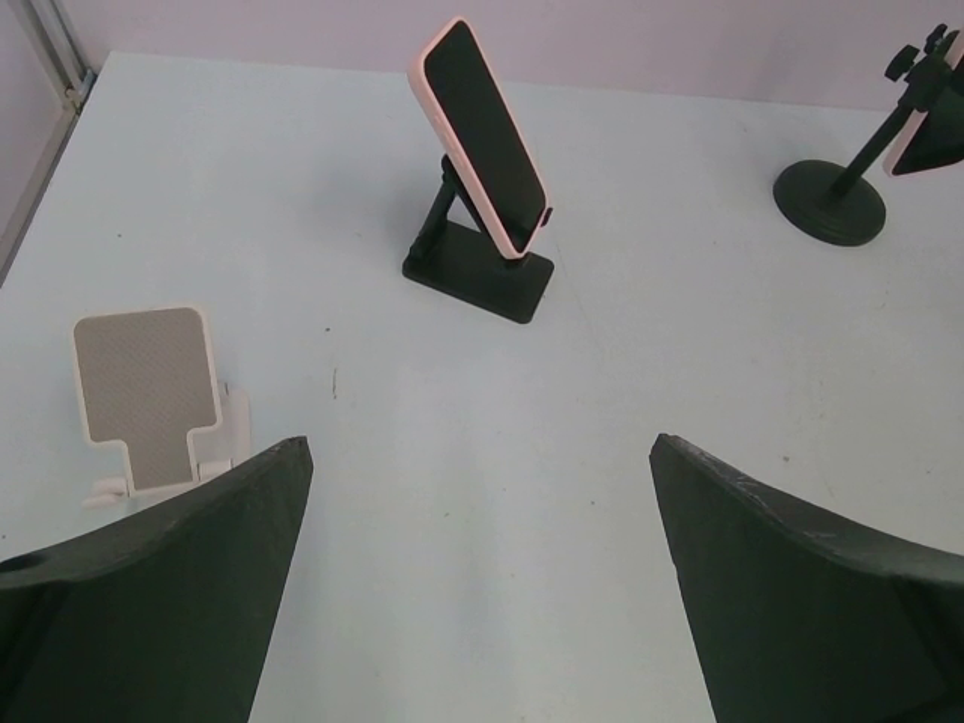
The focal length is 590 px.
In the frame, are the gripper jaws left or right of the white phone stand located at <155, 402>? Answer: Right
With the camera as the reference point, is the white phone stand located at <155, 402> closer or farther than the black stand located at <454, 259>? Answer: Closer
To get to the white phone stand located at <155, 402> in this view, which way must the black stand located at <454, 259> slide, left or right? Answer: Left
